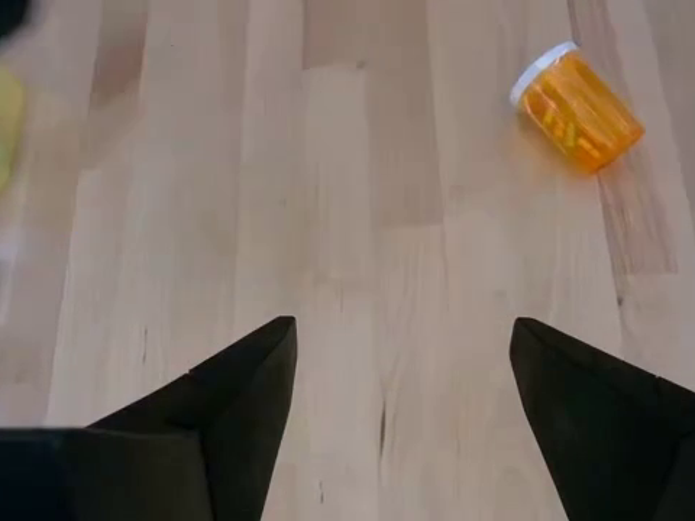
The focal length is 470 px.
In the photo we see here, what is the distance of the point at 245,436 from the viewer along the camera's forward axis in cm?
7.7

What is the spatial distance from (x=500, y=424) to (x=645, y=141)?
0.19 meters

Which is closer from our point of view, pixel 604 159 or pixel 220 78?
pixel 604 159

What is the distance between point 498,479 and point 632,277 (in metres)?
0.14

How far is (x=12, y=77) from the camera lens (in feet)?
1.34

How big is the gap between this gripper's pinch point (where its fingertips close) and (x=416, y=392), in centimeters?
17.6

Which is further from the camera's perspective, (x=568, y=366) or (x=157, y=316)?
(x=157, y=316)

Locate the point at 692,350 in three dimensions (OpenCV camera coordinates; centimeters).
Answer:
(18.6, 4.9, 24.4)

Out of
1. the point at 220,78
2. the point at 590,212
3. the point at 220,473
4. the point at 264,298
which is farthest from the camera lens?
the point at 220,78

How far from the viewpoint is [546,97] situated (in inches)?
10.52

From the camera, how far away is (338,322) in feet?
0.97

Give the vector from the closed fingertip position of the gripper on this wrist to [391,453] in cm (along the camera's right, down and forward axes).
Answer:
(1.2, 9.1, 15.9)

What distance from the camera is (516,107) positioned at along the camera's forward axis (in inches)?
11.99

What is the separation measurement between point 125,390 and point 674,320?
0.34m

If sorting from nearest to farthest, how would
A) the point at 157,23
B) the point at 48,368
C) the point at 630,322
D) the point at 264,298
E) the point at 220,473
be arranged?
the point at 220,473 < the point at 630,322 < the point at 264,298 < the point at 48,368 < the point at 157,23

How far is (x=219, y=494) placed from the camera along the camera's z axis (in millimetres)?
67

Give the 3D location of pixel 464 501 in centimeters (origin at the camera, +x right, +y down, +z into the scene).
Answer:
(6.4, 13.2, 25.2)

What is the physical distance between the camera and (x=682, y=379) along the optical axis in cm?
24.1

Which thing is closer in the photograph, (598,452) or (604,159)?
(598,452)

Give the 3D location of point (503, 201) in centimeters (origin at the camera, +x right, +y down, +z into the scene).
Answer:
(9.7, -3.7, 29.0)

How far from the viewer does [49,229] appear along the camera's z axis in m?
0.37

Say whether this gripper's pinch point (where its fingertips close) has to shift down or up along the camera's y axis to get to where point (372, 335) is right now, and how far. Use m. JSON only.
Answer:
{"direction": "down", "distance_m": 0.026}

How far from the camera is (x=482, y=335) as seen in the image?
0.27m

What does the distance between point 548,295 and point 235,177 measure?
226 mm

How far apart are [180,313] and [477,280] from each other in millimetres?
199

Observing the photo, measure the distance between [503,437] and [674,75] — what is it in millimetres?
245

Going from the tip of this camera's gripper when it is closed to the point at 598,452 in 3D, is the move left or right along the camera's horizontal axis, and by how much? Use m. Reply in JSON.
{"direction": "right", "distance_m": 0.026}
